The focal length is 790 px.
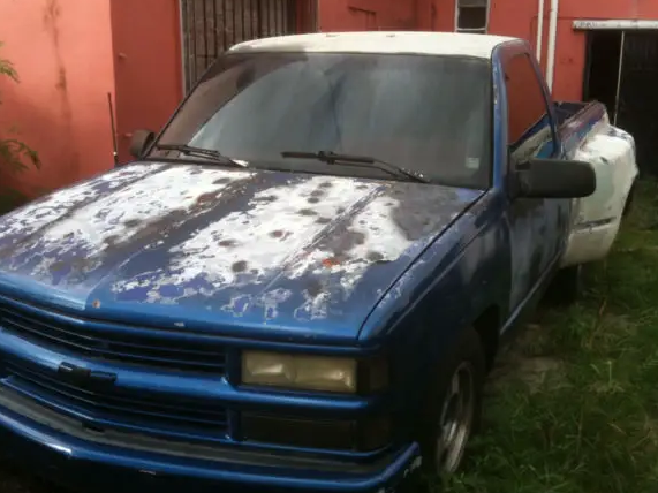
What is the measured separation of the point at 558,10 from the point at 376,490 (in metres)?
10.7

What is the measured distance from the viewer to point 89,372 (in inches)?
93.1

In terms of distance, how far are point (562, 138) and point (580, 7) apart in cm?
775

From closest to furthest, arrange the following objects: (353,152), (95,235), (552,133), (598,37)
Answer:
(95,235), (353,152), (552,133), (598,37)

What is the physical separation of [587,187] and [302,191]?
114cm

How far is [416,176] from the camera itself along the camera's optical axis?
325 centimetres

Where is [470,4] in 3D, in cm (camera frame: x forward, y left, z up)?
(1237, -221, 379)

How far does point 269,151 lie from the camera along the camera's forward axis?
3.51 m

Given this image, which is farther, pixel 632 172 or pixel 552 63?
pixel 552 63

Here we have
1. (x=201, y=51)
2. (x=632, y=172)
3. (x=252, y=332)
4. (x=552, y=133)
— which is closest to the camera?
(x=252, y=332)

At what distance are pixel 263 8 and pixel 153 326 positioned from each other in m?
6.07

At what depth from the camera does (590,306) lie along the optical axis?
17.1ft

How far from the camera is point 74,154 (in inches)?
251

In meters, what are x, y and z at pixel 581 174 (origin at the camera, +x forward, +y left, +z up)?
(3.17, -1.01, 0.29)

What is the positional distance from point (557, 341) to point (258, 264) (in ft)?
8.55

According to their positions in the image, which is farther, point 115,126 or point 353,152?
point 115,126

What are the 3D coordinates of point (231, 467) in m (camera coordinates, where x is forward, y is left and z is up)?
(2.29, 0.28, -0.64)

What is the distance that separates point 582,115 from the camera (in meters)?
5.41

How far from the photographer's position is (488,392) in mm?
3894

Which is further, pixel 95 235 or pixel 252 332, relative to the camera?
pixel 95 235

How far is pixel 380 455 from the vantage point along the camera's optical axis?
7.70 feet

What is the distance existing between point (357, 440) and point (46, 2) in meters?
5.12

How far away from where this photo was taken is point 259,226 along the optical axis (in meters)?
2.80
